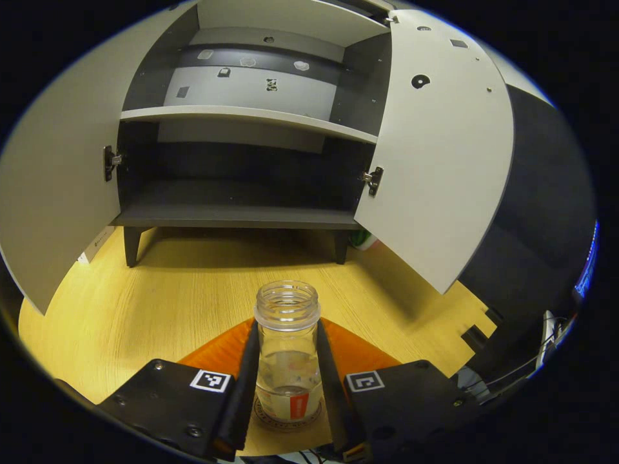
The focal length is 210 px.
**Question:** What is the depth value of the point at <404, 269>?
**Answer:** Estimated at 48.1 centimeters.

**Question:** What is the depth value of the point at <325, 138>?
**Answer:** Estimated at 55.1 centimeters.

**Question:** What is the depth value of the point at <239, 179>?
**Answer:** Estimated at 50.9 centimeters.

